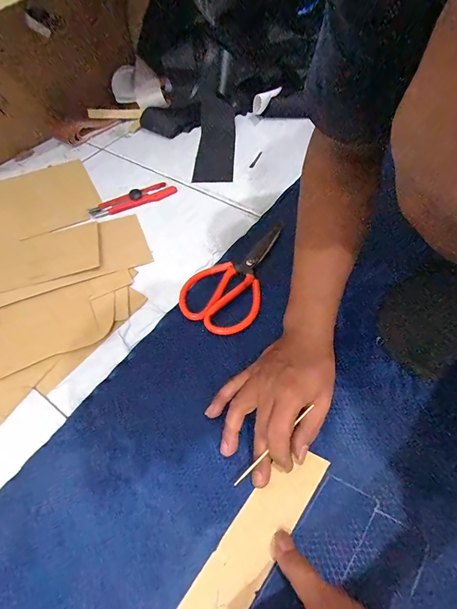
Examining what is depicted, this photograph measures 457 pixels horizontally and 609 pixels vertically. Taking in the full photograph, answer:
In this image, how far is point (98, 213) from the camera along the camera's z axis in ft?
1.765

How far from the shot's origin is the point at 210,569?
277mm

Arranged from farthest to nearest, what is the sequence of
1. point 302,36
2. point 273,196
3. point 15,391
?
point 302,36 > point 273,196 > point 15,391

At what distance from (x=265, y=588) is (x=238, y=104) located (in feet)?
2.704

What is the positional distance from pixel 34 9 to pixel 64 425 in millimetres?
603

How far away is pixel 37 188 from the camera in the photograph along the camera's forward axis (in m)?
0.690

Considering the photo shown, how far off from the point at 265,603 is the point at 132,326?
311mm

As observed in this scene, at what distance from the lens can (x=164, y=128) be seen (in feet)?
2.372

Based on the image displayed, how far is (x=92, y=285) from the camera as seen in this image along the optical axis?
454 mm

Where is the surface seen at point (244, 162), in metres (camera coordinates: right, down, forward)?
(0.032, -0.276, 0.615)

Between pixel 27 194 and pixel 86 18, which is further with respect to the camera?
pixel 27 194

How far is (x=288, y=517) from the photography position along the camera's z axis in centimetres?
29.7

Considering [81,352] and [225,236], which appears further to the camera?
[225,236]

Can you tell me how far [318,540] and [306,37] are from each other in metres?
0.810

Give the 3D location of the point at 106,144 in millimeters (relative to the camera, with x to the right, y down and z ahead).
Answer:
(-263, -346, 681)

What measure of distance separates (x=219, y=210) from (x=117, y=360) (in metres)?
0.305

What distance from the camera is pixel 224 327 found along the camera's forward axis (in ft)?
1.335

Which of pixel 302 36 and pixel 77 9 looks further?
pixel 302 36

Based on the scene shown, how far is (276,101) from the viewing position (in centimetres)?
68.2

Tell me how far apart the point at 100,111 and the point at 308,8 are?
46.1cm

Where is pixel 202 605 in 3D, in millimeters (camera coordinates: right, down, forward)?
(-22, 249, 266)

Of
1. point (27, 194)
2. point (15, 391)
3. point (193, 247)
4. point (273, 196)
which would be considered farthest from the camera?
point (27, 194)

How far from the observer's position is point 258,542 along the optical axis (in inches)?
11.32
